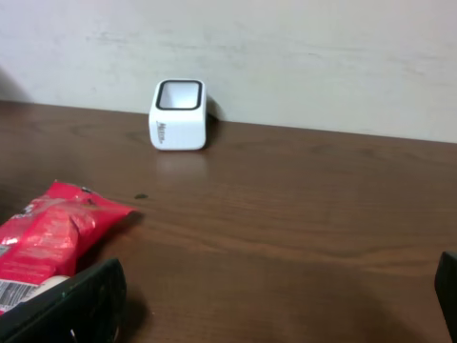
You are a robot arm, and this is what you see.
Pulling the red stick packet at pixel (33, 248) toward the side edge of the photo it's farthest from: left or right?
Right
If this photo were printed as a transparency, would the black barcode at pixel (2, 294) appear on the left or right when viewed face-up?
Left
